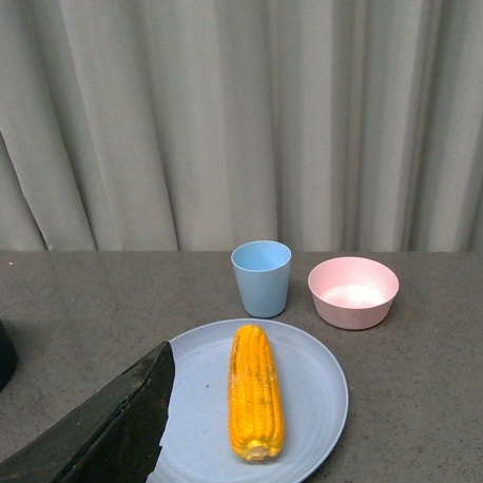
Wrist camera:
For the corn seen at (255, 390), what's the left/right correction for the gripper? Give it in m. Leave out the unit. Use signs: + is right. -0.054
Question for the scene: gripper goes 0.5 metres ahead in its facing direction — is the corn seen at (255, 390) still beyond it? Answer yes or no. No
In image space from the wrist cam, does the gripper go up or down toward the corn seen at (255, 390)? down
